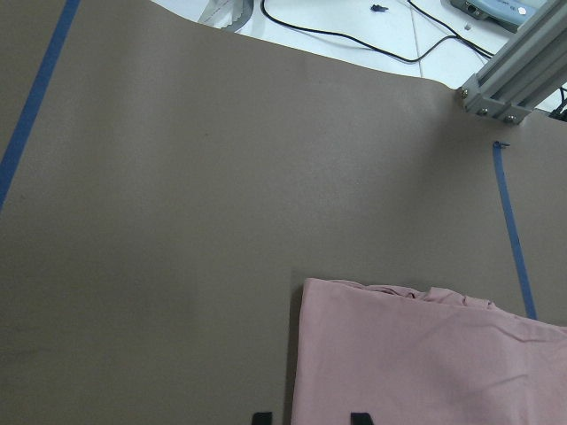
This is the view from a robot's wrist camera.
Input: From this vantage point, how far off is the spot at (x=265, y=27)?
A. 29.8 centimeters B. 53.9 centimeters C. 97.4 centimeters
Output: B
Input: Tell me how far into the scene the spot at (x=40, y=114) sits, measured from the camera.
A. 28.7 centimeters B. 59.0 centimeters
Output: A
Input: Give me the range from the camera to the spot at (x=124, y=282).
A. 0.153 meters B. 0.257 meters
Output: B
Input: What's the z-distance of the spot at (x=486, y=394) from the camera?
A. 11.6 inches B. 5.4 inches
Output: A
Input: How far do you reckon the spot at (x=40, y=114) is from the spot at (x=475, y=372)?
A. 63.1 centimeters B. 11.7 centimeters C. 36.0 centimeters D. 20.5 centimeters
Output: C
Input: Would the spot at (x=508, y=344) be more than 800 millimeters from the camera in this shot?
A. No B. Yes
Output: A
